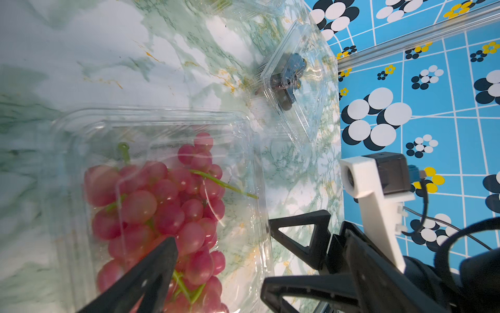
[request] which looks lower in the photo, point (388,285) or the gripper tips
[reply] Point (388,285).
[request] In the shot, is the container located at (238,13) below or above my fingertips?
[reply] Above.
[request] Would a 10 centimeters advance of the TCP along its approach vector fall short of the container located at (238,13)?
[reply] Yes.
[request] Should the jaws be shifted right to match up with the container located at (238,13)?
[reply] No.
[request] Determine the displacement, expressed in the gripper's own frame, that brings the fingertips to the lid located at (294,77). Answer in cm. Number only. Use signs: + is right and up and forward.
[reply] [5.6, 5.5, 22.7]
